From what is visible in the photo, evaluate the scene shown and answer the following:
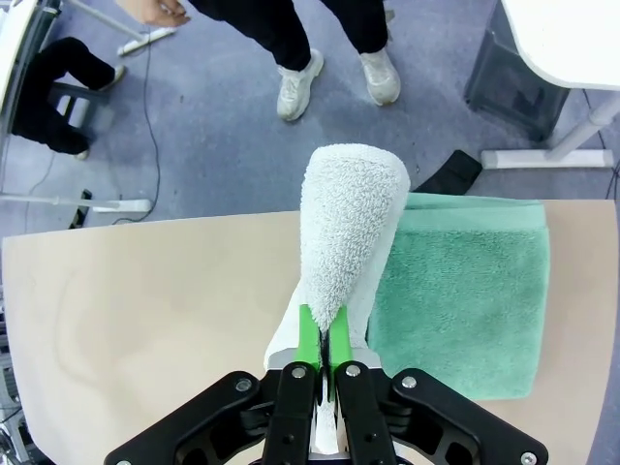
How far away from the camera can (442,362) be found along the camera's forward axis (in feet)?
0.911

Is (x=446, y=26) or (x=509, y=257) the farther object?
(x=446, y=26)

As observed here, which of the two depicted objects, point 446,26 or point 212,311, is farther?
point 446,26

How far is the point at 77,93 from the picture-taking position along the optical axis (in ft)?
5.350

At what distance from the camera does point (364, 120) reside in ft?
4.072

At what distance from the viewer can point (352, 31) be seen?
968 millimetres

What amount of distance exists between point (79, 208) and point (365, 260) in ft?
7.521

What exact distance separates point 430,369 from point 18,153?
3577 millimetres

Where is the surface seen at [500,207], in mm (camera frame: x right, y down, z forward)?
(159, -26, 268)

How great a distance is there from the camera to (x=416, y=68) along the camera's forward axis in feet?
3.848

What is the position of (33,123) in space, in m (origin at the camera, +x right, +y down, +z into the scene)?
(-1.422, -0.585, 1.323)

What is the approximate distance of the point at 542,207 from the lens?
9.83 inches

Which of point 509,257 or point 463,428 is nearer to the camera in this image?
point 463,428

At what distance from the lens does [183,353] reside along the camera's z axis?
40.8 centimetres

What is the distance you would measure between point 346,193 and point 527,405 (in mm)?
292

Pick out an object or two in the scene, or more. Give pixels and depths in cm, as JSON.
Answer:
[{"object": "white towel", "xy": [349, 223], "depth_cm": 13.9}, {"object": "green towel", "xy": [460, 295], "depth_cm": 28.0}]

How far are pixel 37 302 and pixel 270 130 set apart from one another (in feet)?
3.522

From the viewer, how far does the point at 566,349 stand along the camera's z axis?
0.256 m
